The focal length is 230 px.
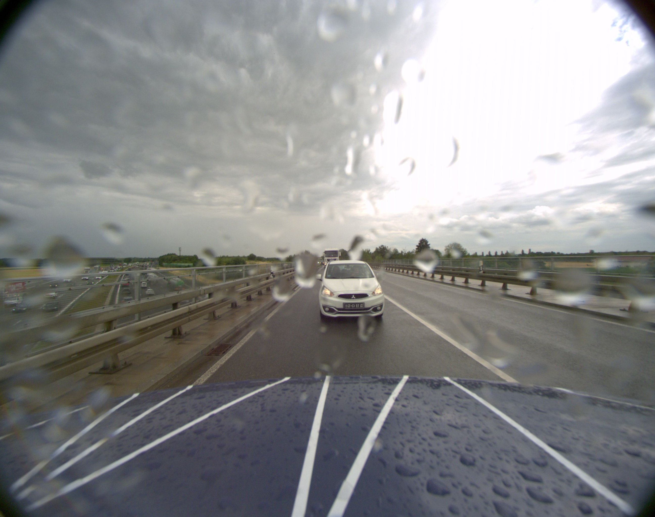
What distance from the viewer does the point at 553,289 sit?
283 inches

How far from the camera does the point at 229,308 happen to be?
19.8 feet

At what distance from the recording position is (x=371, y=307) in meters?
5.68

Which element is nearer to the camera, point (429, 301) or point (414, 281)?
point (429, 301)

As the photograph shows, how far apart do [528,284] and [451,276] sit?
198 inches

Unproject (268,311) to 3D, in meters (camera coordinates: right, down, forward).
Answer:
(-1.98, 1.67, 7.58)

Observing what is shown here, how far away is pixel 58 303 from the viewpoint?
340 cm

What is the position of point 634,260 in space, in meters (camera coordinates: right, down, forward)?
(10.44, -0.03, 7.85)

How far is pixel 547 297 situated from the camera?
8345 millimetres

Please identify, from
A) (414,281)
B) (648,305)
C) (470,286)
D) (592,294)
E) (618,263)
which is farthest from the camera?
(414,281)

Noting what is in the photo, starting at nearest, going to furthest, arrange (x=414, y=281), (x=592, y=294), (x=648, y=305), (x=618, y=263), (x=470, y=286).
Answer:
(x=648, y=305)
(x=592, y=294)
(x=618, y=263)
(x=470, y=286)
(x=414, y=281)

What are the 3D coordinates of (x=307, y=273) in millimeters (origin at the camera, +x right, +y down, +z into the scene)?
(-2434, 1406, 26213)

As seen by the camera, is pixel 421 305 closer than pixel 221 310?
No

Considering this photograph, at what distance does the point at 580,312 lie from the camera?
6.19 metres

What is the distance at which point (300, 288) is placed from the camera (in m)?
13.4

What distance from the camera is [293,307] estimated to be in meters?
8.02

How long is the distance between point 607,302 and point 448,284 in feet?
23.6

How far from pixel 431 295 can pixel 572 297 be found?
4130 millimetres

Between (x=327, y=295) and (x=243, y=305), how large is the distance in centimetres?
403

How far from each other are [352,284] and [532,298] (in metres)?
6.93

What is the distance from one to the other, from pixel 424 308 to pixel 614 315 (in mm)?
4324

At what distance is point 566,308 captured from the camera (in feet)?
21.5

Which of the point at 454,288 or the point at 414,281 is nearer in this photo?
the point at 454,288
